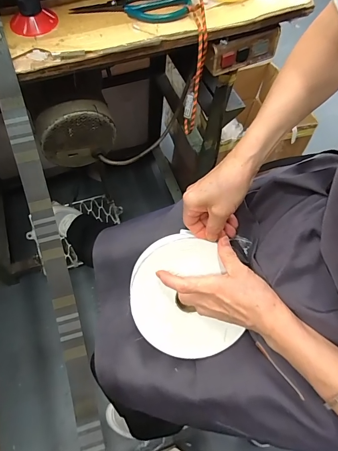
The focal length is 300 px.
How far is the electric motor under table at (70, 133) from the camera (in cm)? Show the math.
Endpoints: (35, 133), (116, 133)
Actual size ≈ 14.9 cm
Apparent size = 116 − 35 = 81 px
Distance from the camera = focal length × actual size ÷ apparent size = 300 × 14.9 ÷ 81 = 55.2 cm
